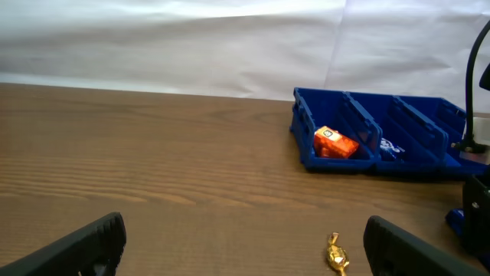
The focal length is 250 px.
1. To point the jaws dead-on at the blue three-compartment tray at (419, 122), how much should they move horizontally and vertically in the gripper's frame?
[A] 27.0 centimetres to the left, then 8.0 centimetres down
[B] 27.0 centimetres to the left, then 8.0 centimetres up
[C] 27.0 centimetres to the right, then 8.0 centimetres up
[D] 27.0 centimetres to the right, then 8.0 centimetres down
[D] 27.0 centimetres to the right, then 8.0 centimetres down
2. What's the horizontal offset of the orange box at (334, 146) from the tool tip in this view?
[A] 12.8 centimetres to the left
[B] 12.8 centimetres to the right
[B] 12.8 centimetres to the right
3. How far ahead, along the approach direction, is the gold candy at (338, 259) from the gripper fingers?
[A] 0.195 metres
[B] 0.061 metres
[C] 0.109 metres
[C] 0.109 metres
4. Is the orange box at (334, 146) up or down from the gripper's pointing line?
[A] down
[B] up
[A] down
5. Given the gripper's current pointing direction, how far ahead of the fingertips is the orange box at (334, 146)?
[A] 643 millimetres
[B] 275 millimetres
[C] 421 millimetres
[B] 275 millimetres
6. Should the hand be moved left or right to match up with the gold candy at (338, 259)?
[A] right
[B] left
[A] right
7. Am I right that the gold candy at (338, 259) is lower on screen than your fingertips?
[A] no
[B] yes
[B] yes
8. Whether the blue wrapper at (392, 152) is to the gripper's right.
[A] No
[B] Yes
[B] Yes
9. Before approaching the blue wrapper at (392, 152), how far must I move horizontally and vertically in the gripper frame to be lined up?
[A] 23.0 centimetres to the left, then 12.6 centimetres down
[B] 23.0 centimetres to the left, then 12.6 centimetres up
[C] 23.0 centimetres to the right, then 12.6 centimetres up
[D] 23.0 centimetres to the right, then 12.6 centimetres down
[D] 23.0 centimetres to the right, then 12.6 centimetres down
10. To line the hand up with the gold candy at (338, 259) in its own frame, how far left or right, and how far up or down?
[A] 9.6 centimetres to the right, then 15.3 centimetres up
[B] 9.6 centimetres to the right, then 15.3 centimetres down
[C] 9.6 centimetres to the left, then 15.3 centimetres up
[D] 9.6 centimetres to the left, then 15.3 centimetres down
[B] 9.6 centimetres to the right, then 15.3 centimetres down
